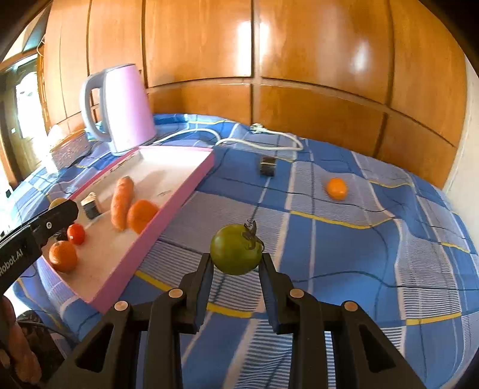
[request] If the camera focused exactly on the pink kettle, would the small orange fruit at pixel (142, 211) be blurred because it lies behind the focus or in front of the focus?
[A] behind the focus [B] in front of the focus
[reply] B
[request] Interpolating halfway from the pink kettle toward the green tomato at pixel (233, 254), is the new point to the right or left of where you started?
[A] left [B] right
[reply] B
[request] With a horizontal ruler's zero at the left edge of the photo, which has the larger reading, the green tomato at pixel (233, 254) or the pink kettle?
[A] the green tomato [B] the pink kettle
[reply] A
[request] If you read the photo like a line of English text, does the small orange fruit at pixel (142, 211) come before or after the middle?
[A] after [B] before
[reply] B
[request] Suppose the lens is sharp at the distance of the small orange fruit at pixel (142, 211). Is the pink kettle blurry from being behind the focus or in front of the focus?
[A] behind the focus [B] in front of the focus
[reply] A
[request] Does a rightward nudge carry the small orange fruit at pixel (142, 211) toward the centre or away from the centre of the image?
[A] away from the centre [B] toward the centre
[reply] B
